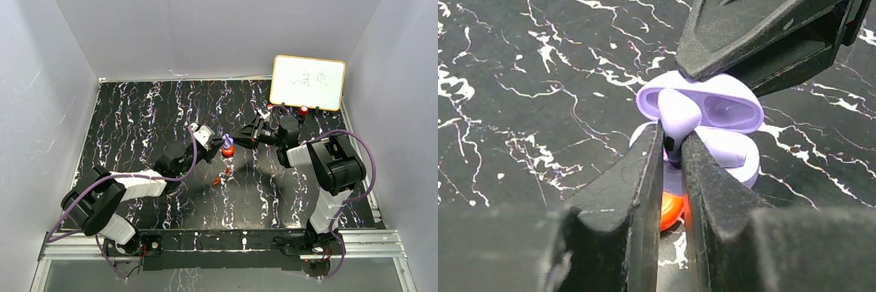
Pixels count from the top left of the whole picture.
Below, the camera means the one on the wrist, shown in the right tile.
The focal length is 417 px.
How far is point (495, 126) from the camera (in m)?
0.35
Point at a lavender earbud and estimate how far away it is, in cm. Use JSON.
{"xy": [679, 126], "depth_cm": 14.1}
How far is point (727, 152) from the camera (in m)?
0.15
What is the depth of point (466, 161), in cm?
32.5
